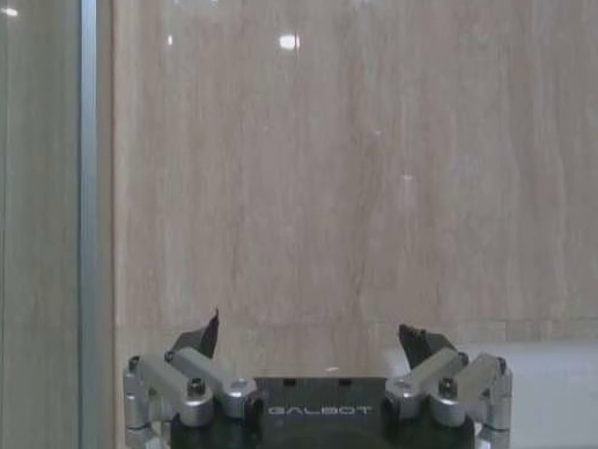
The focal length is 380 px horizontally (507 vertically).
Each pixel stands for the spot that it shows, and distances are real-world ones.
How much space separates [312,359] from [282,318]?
59 millimetres

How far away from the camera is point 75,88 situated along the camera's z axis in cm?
50.7

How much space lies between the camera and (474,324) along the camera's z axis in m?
0.532

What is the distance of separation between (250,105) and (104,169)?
207 millimetres

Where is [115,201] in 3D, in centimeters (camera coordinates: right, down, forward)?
(-24.9, -2.3, 50.2)

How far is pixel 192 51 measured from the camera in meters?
0.522

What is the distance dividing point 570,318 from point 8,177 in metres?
0.822

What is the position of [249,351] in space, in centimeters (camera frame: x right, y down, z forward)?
(-6.4, 12.2, 48.0)

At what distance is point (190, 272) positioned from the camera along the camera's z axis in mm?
490

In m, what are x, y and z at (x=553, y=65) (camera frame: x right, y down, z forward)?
(0.356, -0.167, 0.518)

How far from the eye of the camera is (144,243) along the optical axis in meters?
0.495

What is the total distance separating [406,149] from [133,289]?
39.3 centimetres

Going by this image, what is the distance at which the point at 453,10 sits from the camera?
52.7 centimetres

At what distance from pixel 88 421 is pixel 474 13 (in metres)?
0.663

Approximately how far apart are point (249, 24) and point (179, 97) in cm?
12.5

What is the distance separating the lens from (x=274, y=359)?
0.485 metres

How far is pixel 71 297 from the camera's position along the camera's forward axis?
506 mm

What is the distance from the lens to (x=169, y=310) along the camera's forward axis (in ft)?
1.592
